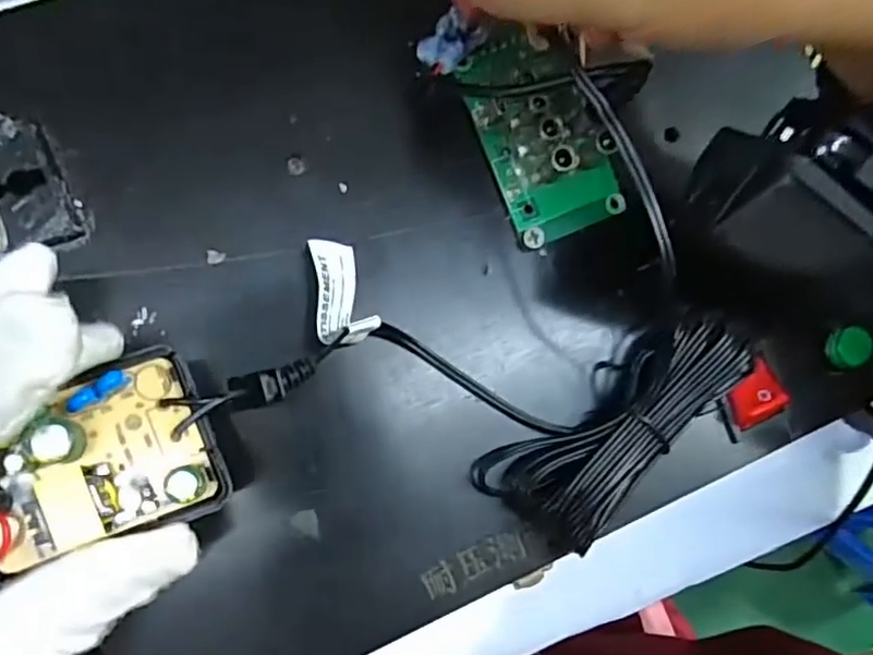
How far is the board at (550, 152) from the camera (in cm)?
22.1
